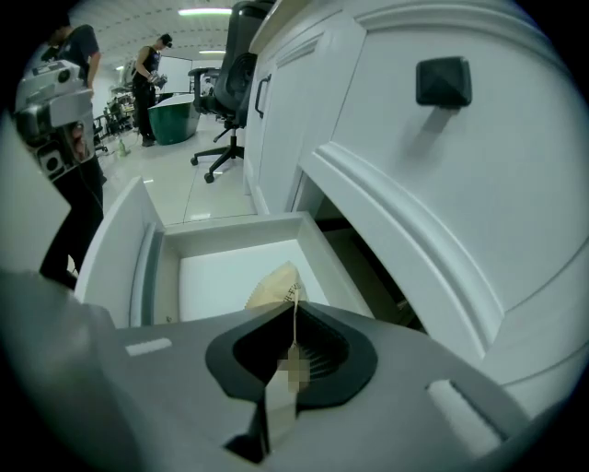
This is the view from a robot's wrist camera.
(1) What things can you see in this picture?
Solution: There are white cabinets, a drawer, a beige packet, a black office chair, a green tub-like object, two people and part of a grey gripper.
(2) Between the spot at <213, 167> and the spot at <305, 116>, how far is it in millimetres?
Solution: About 947mm.
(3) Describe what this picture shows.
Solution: A wide-angle view from a gripper shows a beige packet at a white drawer, with an office chair and two people in the bright room behind.
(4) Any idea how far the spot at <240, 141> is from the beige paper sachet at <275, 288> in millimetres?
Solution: About 1701mm.
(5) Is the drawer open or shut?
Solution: The drawer is open.
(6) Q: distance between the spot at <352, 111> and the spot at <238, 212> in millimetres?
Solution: About 738mm.
